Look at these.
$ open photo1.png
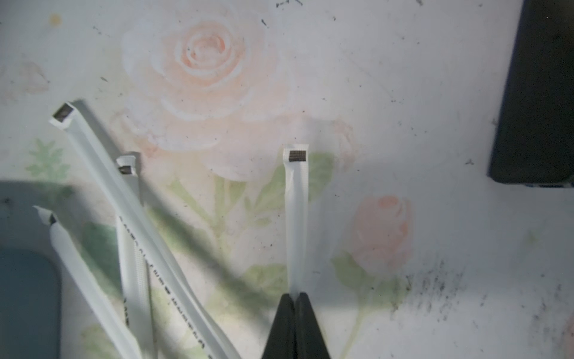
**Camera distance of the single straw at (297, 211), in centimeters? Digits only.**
12.7

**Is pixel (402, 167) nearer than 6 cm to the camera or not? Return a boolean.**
False

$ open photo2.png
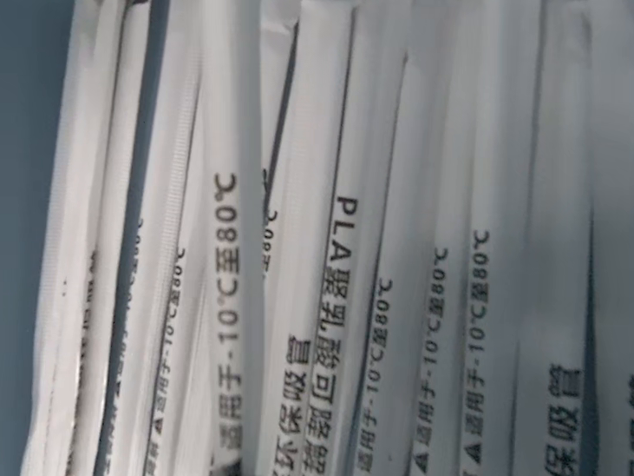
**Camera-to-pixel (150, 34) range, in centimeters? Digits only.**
15.3

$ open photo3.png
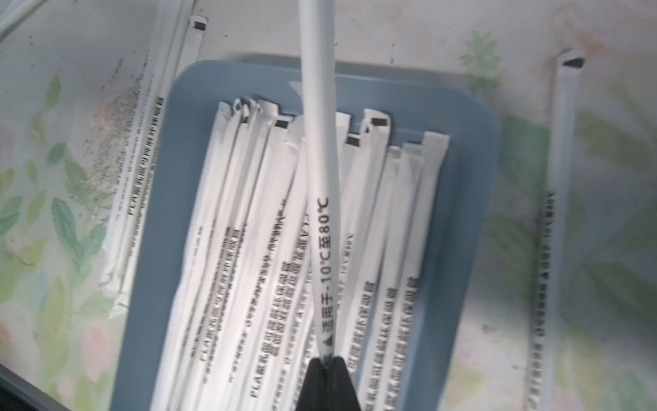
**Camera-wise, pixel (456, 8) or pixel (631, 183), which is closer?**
pixel (631, 183)

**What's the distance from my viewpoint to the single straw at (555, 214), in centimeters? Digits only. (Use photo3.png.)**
15.7

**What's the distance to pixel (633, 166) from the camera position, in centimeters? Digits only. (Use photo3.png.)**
15.1

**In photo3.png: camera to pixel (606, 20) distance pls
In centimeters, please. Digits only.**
15.8

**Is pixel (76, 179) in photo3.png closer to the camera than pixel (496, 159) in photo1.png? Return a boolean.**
False

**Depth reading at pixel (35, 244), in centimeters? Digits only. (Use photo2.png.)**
15.3

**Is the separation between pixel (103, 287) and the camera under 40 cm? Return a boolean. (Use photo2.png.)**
True

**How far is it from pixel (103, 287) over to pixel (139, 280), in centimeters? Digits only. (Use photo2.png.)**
1.2

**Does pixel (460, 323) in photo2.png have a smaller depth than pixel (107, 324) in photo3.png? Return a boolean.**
True

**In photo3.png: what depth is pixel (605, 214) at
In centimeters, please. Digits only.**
15.2

